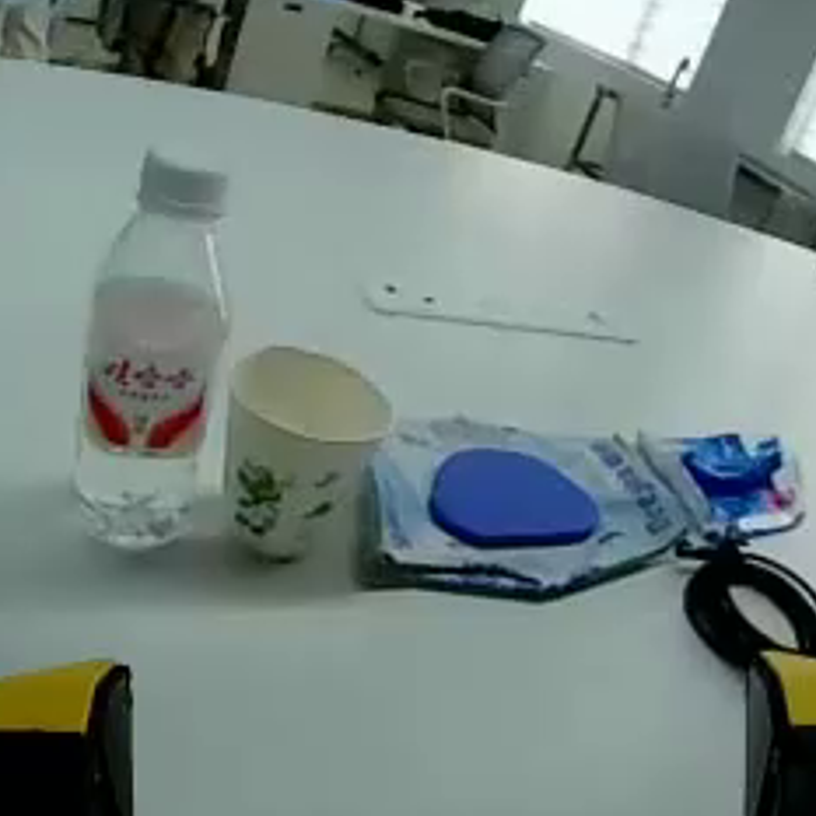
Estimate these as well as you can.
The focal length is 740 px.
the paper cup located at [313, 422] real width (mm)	62
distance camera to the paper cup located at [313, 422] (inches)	12.4
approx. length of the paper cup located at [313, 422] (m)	0.090
